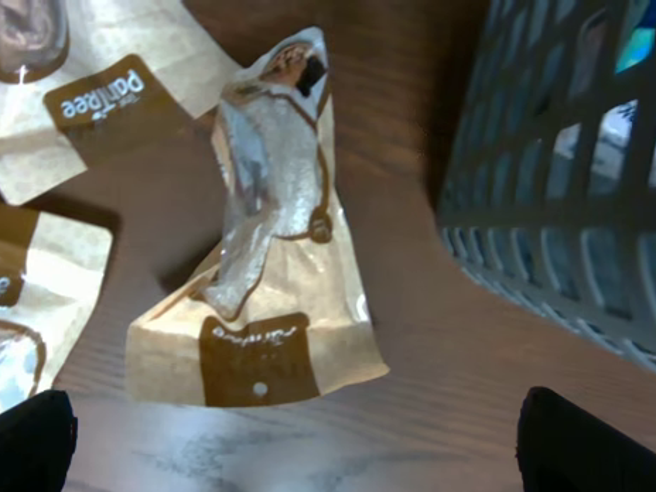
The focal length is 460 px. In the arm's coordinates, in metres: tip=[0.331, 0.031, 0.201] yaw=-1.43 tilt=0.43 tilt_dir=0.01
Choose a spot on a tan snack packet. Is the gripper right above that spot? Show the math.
Tan snack packet: at (256, 340)
Going straight down, the gripper lands at: (254, 303)
Offset right in the image: about 0.003 m
Offset up in the image: about -0.024 m
Image right, in the arm's axes = (cos(yaw), sin(yaw)) = (cos(-1.43), sin(-1.43)) = (0.140, -0.990)
Image up, in the arm's axes = (-sin(yaw), cos(yaw)) = (0.990, 0.140)
Move = offset right * image right + offset up * image up = 0.003 * (0.140, -0.990) + (-0.024) * (0.990, 0.140) = (-0.023, -0.006) m
New position = tip + move = (0.331, 0.031) + (-0.023, -0.006) = (0.308, 0.025) m
Length of the move = sqrt((-0.023)^2 + (-0.006)^2) = 0.024 m
Lined up (within 0.02 m)? 0.024 >= 0.02, so no
